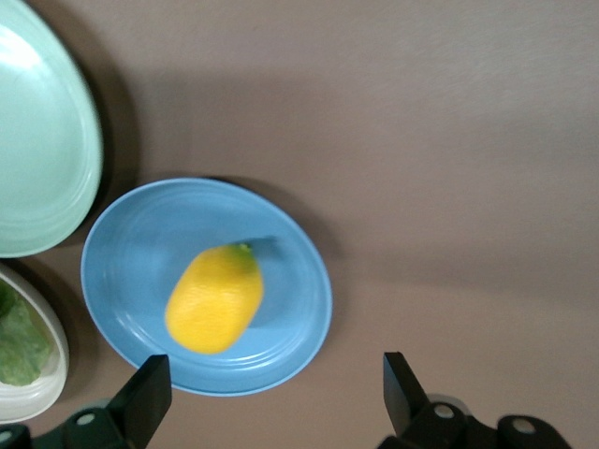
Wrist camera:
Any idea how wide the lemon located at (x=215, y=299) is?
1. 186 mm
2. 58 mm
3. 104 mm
2
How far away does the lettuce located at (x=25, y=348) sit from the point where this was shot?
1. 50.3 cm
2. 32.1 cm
2
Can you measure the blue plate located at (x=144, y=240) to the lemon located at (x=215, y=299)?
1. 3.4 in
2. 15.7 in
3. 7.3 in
1
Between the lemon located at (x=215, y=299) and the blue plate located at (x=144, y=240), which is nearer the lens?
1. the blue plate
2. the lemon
2
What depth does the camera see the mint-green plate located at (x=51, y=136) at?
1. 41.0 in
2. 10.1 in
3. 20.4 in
2
